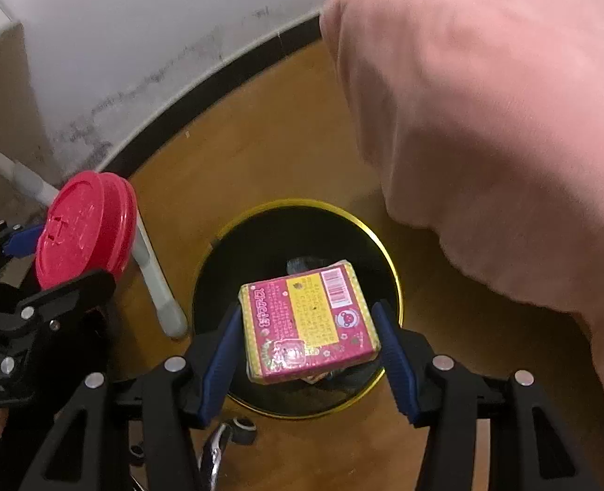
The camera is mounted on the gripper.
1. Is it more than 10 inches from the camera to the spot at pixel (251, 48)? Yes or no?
Yes.
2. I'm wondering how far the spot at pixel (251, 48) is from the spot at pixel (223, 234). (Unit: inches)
27.4 inches.
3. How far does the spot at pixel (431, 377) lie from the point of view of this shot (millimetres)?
71 millimetres.
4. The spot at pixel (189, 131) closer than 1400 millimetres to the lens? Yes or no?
Yes.
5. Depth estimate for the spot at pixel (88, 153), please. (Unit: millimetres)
635 millimetres.
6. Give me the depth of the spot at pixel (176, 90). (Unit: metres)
0.688 metres.
